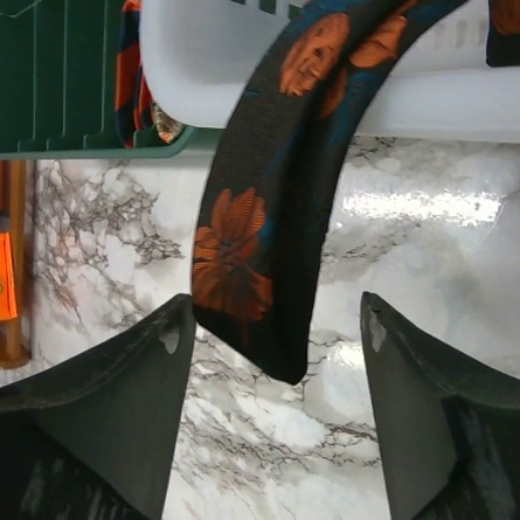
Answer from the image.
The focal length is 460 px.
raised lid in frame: false
